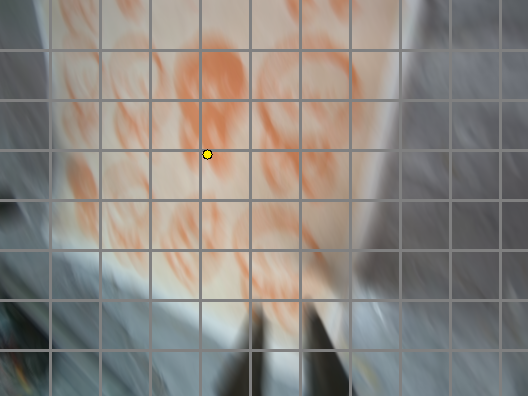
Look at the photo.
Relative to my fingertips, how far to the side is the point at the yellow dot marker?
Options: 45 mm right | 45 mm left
45 mm left
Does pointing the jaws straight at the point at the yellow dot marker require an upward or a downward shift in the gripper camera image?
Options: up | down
up
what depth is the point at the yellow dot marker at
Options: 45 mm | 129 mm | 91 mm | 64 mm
129 mm
